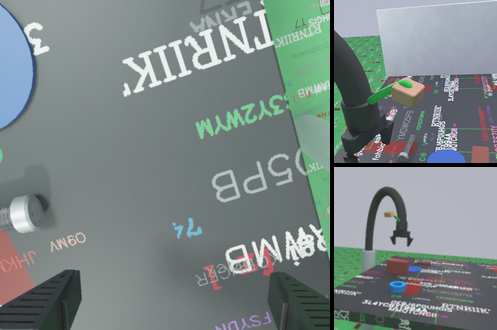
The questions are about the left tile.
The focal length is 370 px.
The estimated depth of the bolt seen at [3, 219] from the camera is 0.248 m.
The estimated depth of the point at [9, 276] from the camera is 0.283 m.
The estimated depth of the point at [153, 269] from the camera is 0.276 m.
